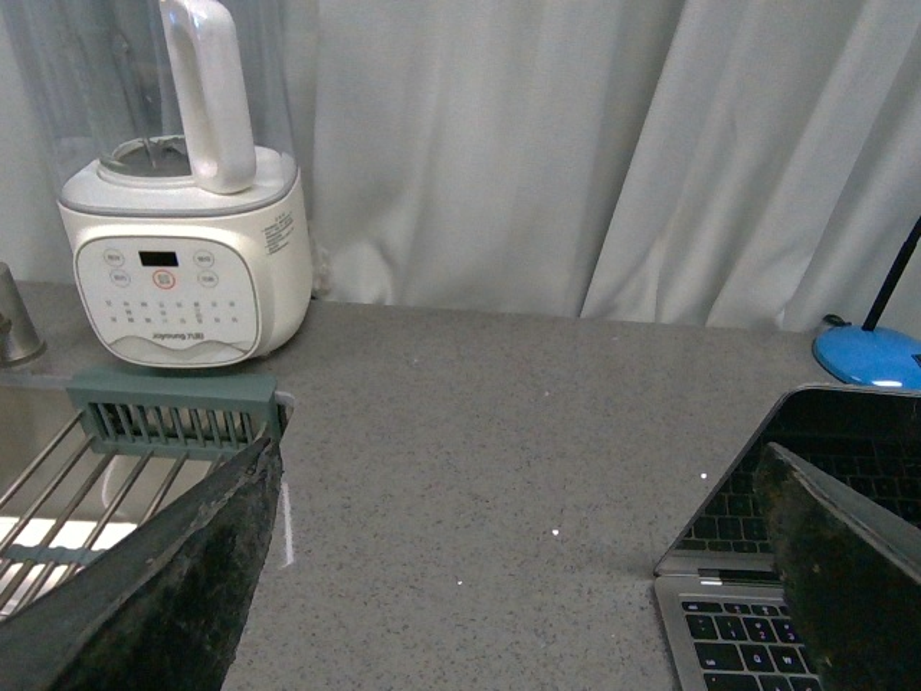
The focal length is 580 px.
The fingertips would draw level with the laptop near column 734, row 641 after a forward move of one hundred forty-two millimetres.
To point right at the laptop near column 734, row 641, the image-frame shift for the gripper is down.
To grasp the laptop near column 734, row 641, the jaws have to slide right.
